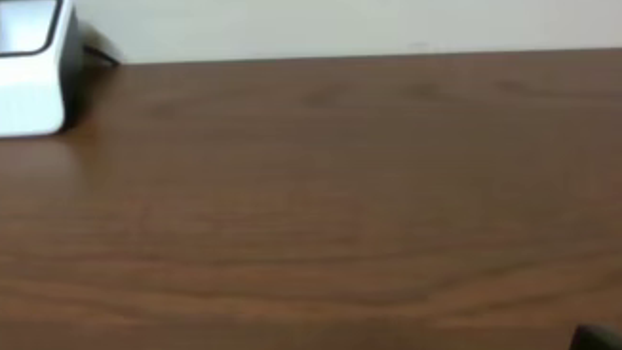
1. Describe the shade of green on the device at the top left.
It isn't green; it's whitish-silver and dark.
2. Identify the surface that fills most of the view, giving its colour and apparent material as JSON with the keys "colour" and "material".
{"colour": "brown", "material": "wood"}
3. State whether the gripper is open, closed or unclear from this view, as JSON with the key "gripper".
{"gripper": "unclear"}
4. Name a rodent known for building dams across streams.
Beaver
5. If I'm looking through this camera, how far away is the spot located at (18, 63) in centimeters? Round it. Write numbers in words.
forty-five centimetres
